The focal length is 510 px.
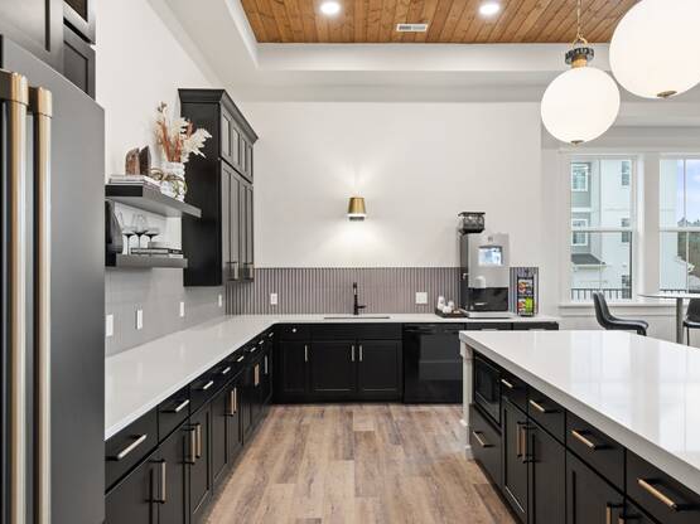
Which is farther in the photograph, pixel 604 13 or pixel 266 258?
pixel 266 258

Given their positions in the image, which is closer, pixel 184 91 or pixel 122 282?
pixel 122 282

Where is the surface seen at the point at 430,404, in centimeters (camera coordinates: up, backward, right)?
(-138, -491, 78)

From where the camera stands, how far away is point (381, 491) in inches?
119

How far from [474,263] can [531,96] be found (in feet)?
6.76

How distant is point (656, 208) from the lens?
639 centimetres

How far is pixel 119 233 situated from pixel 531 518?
2.36 metres

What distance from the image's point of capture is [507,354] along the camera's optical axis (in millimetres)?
2661

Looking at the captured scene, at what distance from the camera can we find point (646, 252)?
638cm

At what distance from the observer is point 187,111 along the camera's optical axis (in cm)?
405

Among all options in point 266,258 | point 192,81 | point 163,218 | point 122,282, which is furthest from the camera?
point 266,258

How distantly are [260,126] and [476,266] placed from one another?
2.75 meters

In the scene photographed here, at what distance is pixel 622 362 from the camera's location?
2.33 meters

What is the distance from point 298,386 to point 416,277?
1732 mm

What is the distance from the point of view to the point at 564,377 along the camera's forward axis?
206 cm

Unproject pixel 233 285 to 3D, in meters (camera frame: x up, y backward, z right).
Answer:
(-0.25, -5.51, -1.25)

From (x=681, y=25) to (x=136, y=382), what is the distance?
2.45 metres

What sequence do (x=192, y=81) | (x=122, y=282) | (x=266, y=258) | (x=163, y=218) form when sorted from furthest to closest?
(x=266, y=258), (x=192, y=81), (x=163, y=218), (x=122, y=282)

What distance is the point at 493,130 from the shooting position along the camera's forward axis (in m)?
5.56

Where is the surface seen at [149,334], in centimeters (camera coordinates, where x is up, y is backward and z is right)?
(-47, -333, -131)

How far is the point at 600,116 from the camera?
2331 mm

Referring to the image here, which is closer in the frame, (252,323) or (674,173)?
(252,323)

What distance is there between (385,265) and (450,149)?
1463mm
